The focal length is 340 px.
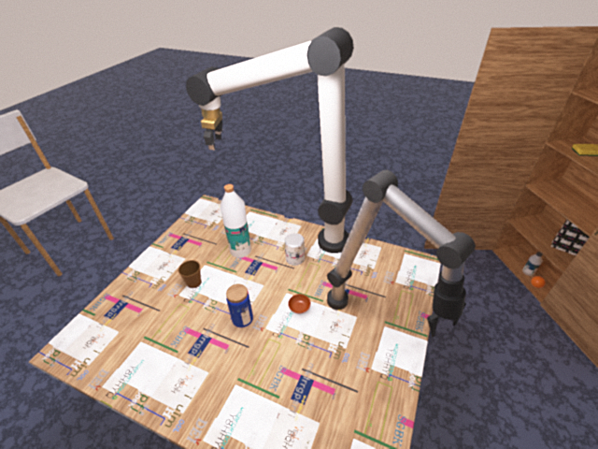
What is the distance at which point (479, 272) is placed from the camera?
2.123 metres

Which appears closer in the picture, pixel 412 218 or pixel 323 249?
pixel 412 218

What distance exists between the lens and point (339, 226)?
1.316 metres

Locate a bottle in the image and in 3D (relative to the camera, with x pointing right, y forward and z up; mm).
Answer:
[235,223], at (-229, 1250, 5)

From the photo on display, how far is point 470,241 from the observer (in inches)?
28.42

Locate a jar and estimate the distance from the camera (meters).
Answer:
(239, 305), 1.047 meters

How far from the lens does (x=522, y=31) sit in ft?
4.680

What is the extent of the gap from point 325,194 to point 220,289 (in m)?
0.513

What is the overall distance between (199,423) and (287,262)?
1.990 feet

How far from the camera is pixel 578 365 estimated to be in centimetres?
167.6

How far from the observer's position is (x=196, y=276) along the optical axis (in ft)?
3.996

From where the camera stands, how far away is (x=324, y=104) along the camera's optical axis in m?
1.018

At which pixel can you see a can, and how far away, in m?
(294,249), 1.264 m

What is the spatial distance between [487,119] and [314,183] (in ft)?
4.737

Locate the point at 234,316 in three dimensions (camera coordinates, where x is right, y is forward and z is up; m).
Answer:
(-0.205, 1.090, -0.291)

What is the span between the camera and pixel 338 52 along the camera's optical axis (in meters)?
0.894

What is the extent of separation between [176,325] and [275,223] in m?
0.590

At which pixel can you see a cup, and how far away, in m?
(190, 269), 1.270 m

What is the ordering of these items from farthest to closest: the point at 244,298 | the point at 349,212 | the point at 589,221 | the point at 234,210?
the point at 349,212, the point at 589,221, the point at 234,210, the point at 244,298

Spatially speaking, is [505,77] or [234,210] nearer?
[234,210]

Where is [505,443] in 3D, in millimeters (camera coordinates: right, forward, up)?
(858, 1435, -912)
